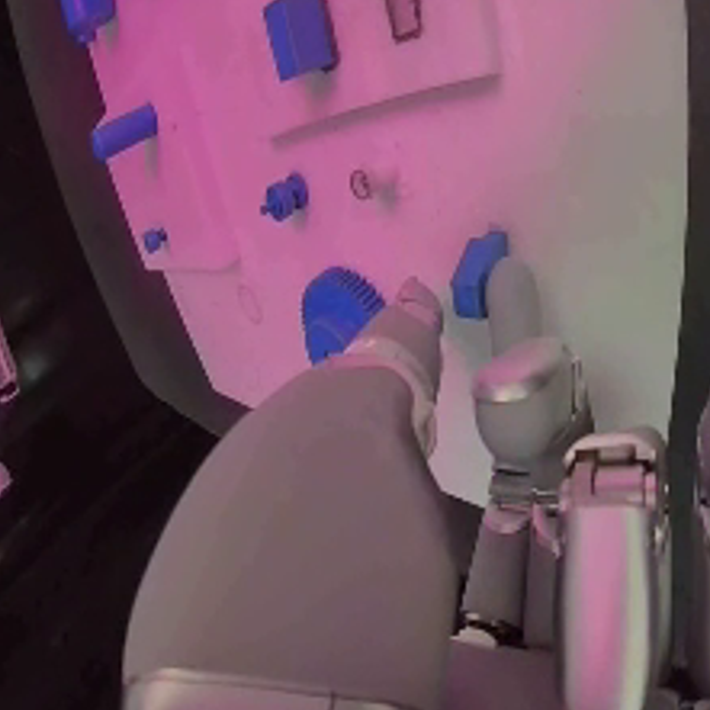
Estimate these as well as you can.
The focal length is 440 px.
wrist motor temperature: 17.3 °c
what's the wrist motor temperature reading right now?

the wrist motor temperature is 17.3 °c.

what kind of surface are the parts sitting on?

they're on a pale, flat board or tabletop that looks pink in the light, with dark surroundings.

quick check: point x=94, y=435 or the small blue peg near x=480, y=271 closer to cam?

the small blue peg near x=480, y=271

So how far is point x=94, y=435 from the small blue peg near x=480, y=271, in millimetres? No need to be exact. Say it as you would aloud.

one thousand two hundred fourteen millimetres

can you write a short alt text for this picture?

a grey robotic hand reaches toward blue parts on a pale, pink-tinted surface.

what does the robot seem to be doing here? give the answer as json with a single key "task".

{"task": "picking up or placing a blue part on a board"}

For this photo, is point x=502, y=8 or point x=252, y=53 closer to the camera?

point x=502, y=8

